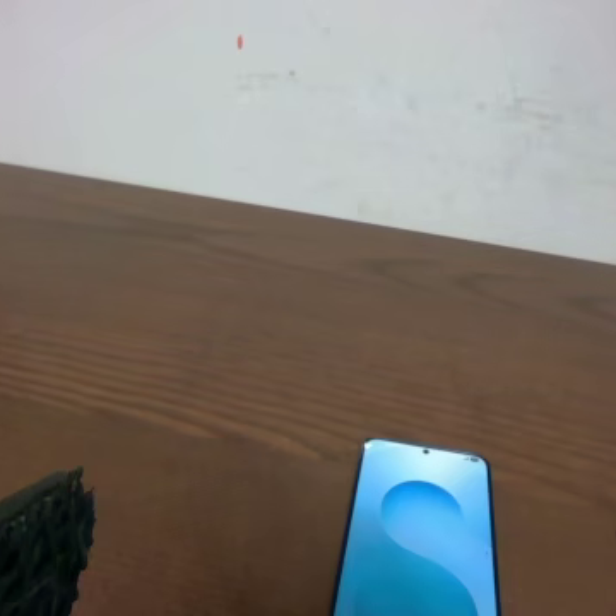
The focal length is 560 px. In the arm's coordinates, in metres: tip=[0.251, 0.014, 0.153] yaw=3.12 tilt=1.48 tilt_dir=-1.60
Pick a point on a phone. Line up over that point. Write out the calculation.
Phone: pixel (420, 562)
Going straight down, the gripper lands: below the picture
Error right in the picture ≈ 0.048 m
Error up in the picture ≈ 0.099 m
Picture right, in the arm's axes = (cos(yaw), sin(yaw)) = (cos(3.12), sin(3.12)) = (-1.000, 0.022)
Picture up, in the arm's axes = (-sin(yaw), cos(yaw)) = (-0.022, -1.000)
Move = error right × picture right + error up × picture up = 0.048 × (-1.000, 0.022) + 0.099 × (-0.022, -1.000) = (-0.050, -0.098) m
Target = tip + move = (0.251, 0.014) + (-0.050, -0.098) = (0.201, -0.084) m
Length of the move = √((-0.050)² + (-0.098)²) = 0.110 m
Already lined up (within 0.02 m)? 0.110 ≥ 0.02, so no
